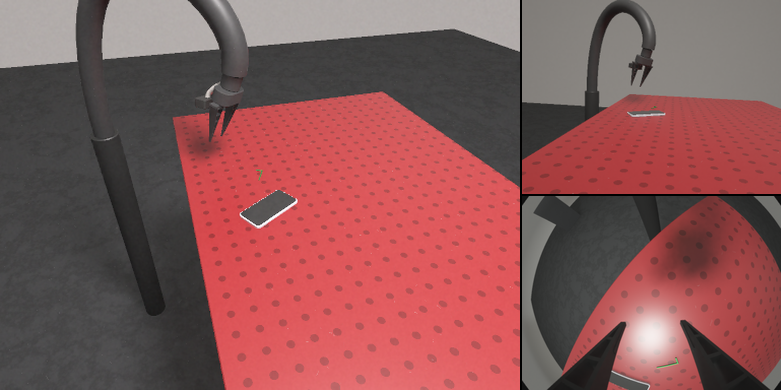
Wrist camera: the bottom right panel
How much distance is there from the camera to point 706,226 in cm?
15.5

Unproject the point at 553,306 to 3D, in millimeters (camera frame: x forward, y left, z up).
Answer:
(1478, 2359, -327)

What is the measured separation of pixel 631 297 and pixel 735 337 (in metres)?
0.25

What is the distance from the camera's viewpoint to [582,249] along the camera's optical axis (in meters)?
1.28

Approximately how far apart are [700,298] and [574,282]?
6.085 ft

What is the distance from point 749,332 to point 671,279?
0.24 m

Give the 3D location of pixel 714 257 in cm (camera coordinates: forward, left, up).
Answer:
(15.5, -12.4, 7.1)

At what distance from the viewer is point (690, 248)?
163 millimetres

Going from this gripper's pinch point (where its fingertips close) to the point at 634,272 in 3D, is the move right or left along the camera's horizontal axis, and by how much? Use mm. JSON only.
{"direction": "left", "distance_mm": 34}

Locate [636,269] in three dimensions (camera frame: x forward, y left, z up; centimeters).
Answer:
(18.0, 2.8, 4.5)

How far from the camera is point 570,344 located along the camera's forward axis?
4.574ft

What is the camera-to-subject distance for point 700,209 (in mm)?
154

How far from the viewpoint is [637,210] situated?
112.2cm

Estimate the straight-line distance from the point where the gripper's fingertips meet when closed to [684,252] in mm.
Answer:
145

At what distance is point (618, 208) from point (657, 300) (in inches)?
73.97

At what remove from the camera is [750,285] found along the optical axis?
139 mm

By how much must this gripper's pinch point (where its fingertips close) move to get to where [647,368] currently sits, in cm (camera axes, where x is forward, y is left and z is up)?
(9.4, 0.9, -14.9)

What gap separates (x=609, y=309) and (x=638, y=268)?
0.10 m

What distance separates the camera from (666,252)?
0.17 meters

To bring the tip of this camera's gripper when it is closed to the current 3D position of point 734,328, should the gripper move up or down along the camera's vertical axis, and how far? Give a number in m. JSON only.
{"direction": "down", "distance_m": 0.051}

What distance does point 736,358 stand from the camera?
14.1 cm

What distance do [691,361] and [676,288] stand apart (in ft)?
0.53

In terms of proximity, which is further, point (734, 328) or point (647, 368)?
point (647, 368)
